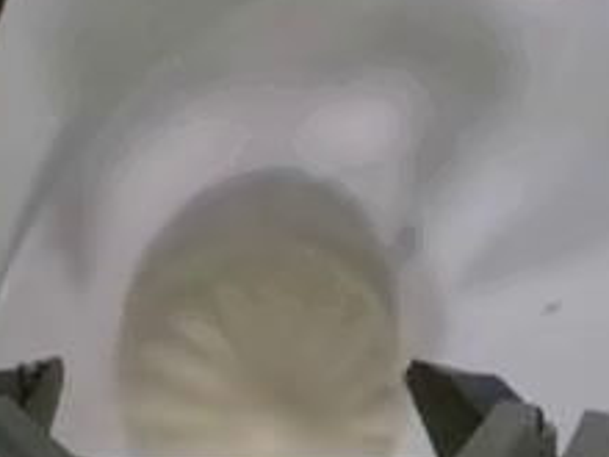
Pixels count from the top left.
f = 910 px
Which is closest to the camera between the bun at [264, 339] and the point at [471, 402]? point at [471, 402]
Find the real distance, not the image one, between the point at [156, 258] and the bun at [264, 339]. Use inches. 1.8
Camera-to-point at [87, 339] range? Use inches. 10.2
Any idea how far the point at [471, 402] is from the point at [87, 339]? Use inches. 4.5
